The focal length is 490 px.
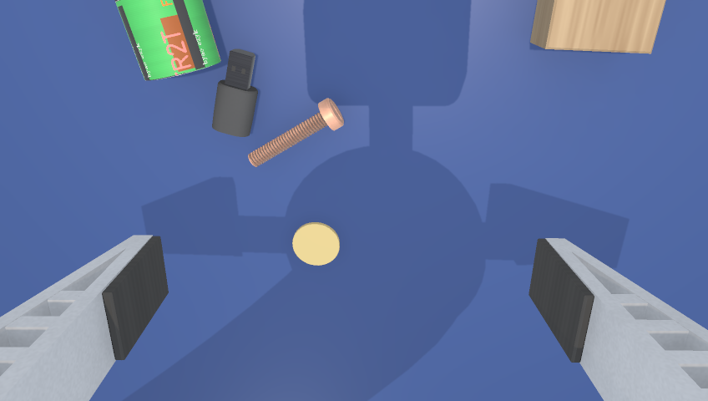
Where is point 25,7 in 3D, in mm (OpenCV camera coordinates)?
(-117, -69, 174)

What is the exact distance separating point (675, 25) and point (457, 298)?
0.13 meters

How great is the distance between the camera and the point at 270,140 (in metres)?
0.19

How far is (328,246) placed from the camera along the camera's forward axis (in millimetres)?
204

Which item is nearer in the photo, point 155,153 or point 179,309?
point 155,153

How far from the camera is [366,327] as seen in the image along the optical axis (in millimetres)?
222

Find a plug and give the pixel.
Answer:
(235,96)

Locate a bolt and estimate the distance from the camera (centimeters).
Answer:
[300, 132], 17.8 centimeters

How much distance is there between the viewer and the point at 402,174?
191mm

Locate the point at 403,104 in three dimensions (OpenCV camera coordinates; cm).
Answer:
(1.8, -3.5, 18.0)

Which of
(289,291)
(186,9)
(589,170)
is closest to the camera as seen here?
(186,9)

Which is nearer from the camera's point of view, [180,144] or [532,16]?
[532,16]

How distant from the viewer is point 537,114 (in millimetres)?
178

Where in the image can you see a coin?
(316,243)

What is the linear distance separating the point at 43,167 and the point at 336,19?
0.440 feet

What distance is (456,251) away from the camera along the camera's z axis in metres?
0.20

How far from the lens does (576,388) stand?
229 millimetres

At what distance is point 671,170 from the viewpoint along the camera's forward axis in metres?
0.18

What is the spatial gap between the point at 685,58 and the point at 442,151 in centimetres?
8.7

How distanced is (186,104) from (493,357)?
17.2 cm
